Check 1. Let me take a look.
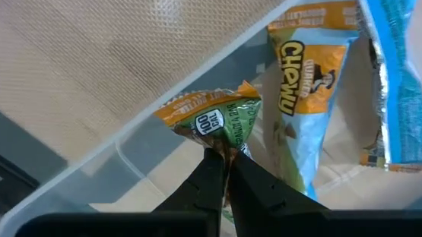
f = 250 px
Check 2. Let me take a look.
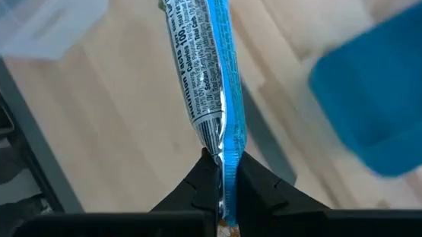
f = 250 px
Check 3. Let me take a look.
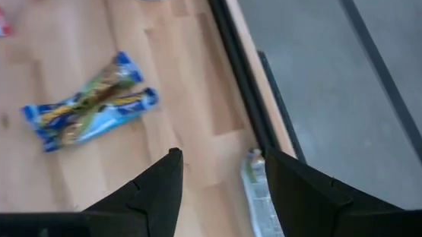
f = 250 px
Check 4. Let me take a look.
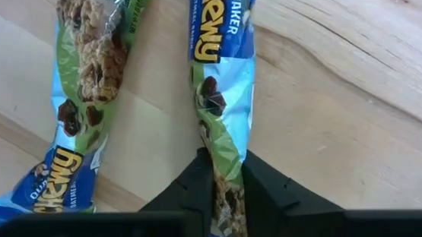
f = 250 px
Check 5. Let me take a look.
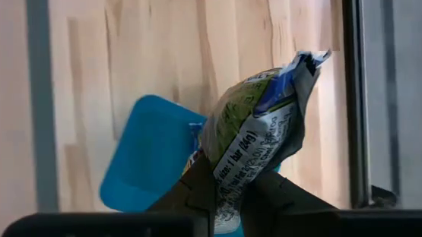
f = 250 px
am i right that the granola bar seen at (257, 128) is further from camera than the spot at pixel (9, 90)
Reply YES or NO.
NO

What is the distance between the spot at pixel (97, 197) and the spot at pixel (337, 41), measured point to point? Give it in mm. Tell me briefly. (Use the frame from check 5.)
Straight line: 422 millimeters.

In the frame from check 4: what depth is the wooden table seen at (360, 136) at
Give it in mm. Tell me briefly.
Roughly 112 millimeters.

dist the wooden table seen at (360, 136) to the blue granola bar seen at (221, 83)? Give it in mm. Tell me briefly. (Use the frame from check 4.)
About 72 millimeters apart.

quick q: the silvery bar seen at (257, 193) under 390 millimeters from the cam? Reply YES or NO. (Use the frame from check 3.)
YES

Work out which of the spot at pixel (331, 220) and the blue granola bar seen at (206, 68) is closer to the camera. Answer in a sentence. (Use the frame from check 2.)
It looks like the spot at pixel (331, 220) is nearer.

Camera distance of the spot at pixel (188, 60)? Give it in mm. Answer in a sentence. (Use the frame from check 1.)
It's roughly 140 millimeters from the lens.

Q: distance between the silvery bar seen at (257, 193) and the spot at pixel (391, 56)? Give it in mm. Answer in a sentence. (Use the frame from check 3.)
That's roughly 1562 millimeters.

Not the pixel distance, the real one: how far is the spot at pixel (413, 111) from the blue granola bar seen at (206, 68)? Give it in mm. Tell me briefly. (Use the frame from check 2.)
Just about 284 millimeters.

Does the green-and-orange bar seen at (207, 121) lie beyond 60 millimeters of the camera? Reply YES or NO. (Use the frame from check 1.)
YES

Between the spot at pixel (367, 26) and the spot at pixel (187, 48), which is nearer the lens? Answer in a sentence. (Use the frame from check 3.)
The spot at pixel (187, 48) is in front.

